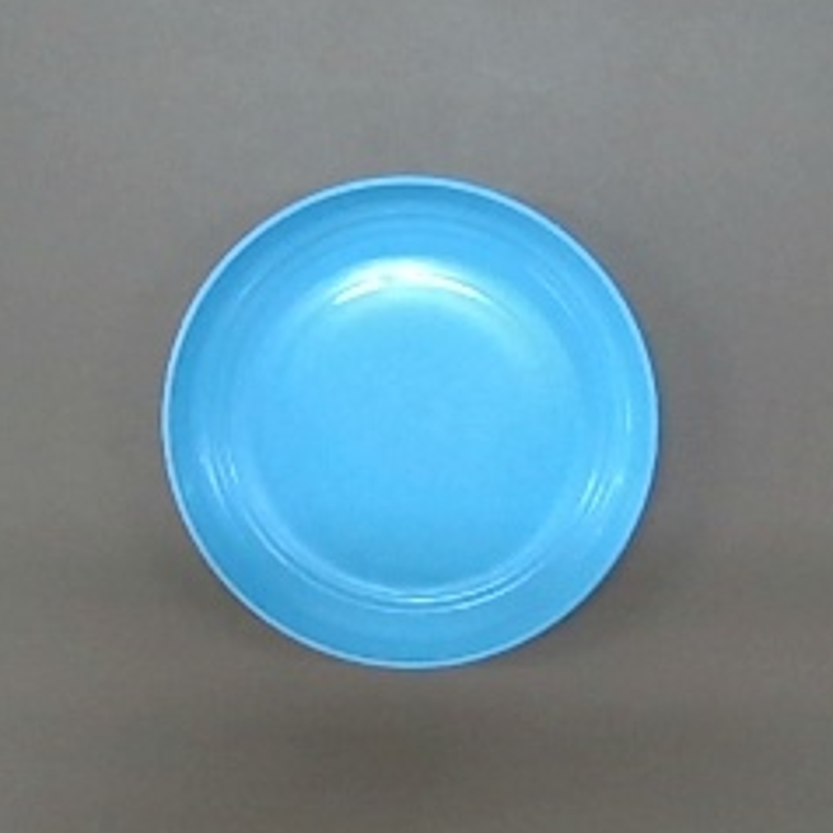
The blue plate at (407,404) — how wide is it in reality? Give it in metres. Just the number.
0.196
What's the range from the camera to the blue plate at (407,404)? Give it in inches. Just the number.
22.1
